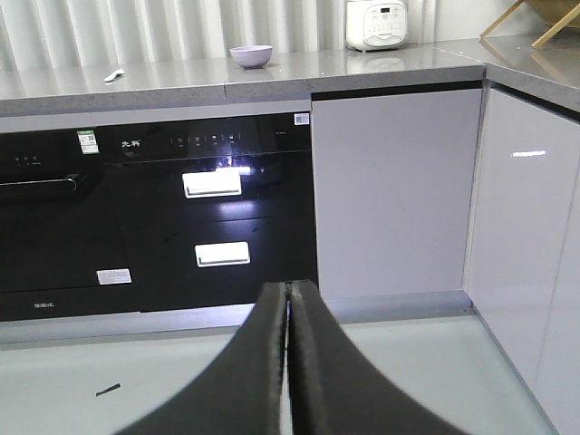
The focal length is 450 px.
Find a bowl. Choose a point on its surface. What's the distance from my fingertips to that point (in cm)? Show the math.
Where the fingertips would meet: at (290, 315), depth ≈ 12.0 cm
Bowl: at (250, 56), depth ≈ 134.5 cm
Ahead = object depth - fingertip depth = 134.5 - 12.0 = 122.5 cm
Right of the fingertips ≈ -11.7 cm
Down from the fingertips ≈ -46.6 cm
Straight-line distance = √(ahead² + right² + down²) = √(122.5² + (-11.7)² + (-46.6)²) = 131.6 cm
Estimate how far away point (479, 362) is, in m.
1.289
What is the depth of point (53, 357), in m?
1.461
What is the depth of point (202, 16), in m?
1.715
